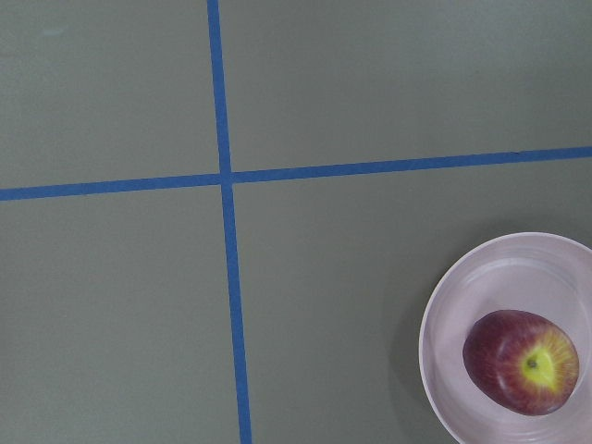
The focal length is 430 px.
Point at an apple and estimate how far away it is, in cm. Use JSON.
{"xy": [521, 360], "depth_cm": 31.7}
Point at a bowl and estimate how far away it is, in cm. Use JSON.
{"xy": [537, 273], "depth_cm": 38.4}
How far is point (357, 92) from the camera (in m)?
0.390
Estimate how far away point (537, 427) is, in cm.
37.4
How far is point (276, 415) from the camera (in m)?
0.374
